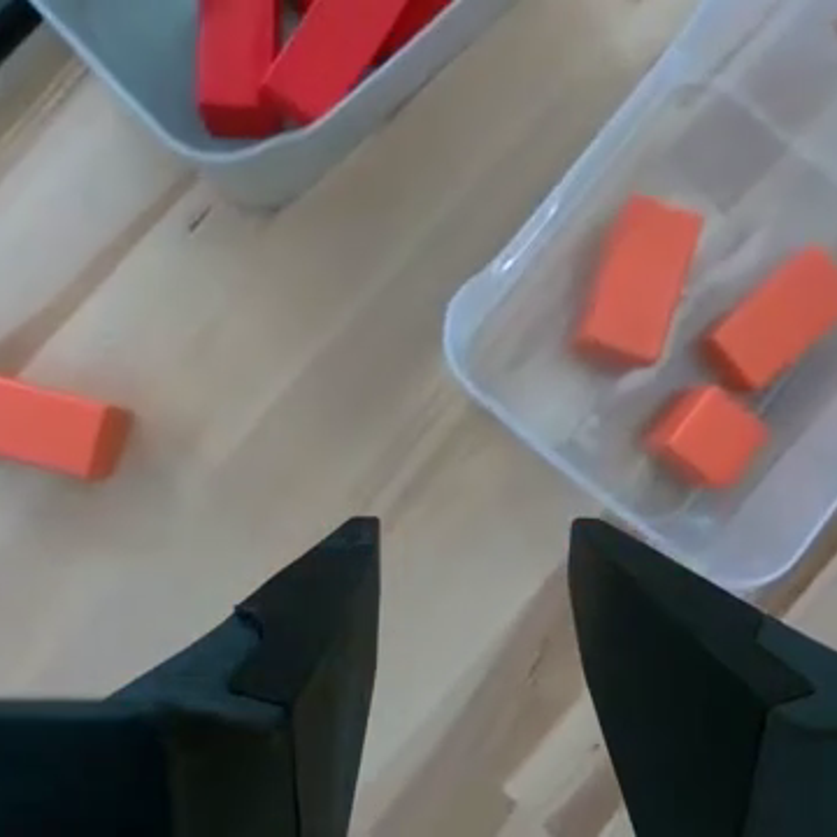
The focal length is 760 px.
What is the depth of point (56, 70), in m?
0.32
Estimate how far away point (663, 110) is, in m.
0.32
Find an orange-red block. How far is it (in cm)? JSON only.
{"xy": [24, 421], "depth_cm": 28.3}
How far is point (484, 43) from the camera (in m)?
0.32
